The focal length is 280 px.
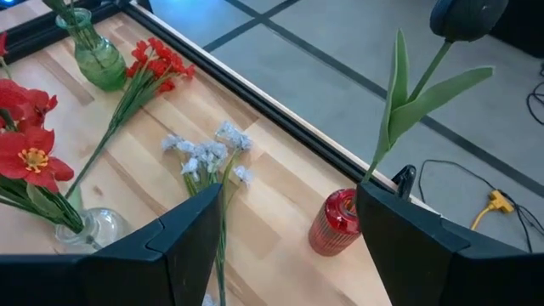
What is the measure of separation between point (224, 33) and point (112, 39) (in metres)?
1.463

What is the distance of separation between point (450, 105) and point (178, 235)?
1.984 m

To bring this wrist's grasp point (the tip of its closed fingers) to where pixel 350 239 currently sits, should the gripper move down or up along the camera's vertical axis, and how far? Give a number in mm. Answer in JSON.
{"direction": "down", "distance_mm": 78}

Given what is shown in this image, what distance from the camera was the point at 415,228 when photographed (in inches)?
2.86

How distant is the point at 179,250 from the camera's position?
63 mm

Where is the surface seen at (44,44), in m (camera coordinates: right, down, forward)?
(-0.470, -0.221, 0.569)

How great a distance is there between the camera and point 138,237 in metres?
0.063

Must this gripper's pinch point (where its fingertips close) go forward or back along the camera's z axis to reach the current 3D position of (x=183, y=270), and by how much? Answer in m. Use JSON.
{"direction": "back", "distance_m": 0.044}

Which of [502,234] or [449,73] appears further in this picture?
[449,73]

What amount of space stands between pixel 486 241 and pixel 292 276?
33.1 centimetres

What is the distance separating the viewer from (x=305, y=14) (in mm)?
2099

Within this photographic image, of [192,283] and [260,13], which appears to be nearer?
[192,283]

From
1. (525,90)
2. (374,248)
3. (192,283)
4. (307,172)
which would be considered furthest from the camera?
(525,90)

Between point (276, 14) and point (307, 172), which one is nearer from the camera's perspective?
point (307, 172)

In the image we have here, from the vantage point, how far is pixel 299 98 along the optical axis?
64.75 inches

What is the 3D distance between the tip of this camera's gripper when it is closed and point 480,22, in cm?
14.8

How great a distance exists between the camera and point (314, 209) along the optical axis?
41.0 centimetres

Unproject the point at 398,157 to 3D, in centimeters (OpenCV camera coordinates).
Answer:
(67.8, 3.5, 147.0)

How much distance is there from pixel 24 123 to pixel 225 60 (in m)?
1.691

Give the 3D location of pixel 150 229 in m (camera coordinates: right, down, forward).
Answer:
(-0.030, 0.019, 0.068)

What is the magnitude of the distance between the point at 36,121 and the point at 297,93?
1.536 metres

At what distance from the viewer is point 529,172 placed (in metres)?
1.457

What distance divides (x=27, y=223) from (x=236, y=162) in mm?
304

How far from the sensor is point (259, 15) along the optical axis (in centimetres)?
206.0

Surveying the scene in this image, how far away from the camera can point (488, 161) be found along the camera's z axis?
1478 mm

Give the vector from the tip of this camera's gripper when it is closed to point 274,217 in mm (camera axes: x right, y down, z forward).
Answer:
(-6, 77, 294)

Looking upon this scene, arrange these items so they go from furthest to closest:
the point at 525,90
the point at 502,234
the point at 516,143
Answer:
the point at 525,90 > the point at 516,143 > the point at 502,234
